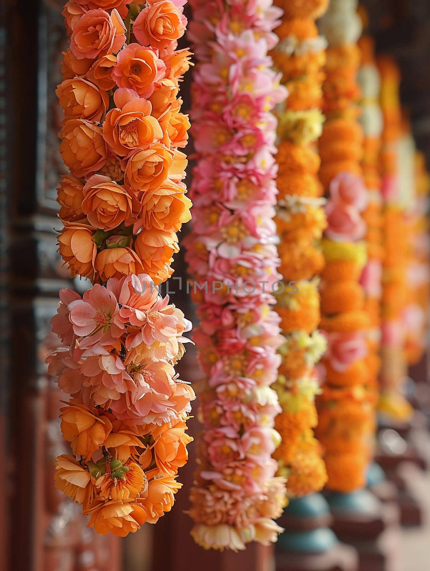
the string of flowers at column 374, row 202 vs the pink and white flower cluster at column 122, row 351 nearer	pink and white flower cluster
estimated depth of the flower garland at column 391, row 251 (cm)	221.7
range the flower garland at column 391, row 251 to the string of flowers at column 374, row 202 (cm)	47.7
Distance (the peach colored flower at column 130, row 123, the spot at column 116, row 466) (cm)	34.0
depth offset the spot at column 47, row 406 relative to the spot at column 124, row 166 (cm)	38.6
